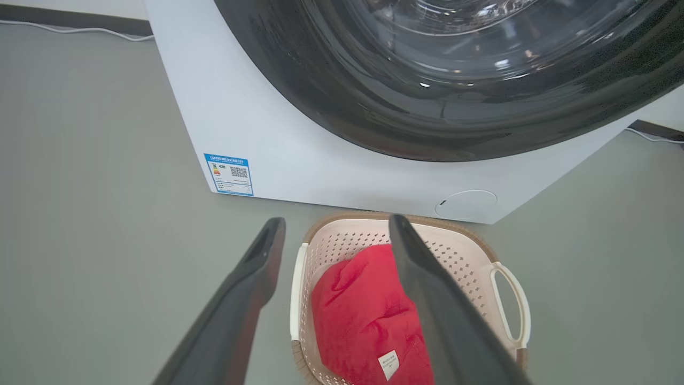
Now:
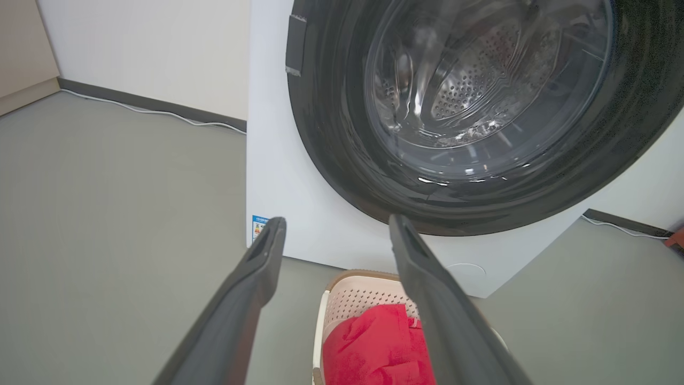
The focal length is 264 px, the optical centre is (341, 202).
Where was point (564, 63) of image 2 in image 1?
out of view
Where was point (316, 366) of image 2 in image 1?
[294, 338]
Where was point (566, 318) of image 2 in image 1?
[577, 238]
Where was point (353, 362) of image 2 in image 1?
[343, 316]
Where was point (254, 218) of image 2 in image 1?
[208, 157]
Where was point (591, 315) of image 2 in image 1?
[603, 232]
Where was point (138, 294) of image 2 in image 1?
[92, 257]
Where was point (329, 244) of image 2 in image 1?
[309, 179]
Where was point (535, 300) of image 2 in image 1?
[545, 221]
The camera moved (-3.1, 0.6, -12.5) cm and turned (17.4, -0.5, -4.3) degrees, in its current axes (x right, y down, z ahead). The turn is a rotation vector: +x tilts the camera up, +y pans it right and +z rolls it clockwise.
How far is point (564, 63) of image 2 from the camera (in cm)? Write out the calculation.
In image 1: out of view, so can't triangulate
Depth ≈ 35.3 cm
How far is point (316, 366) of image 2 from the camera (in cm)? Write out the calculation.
In image 1: (294, 338)
Lens distortion: small
With the camera's turn undone = (294, 338) rotated by (-17.4, 0.5, 4.3) degrees = (269, 457)
Disparity in y = 457 − 366 = 91 px
Pixels from centre = 457 − 202 = 255 px
Depth = (focal length × move down − pixels from centre × move ahead) / disparity = (264 × 0.6 − 255 × (-12.5)) / 91 = (158.4 − (-3187.5)) / 91 = 3345.9 / 91 = 36.8 cm
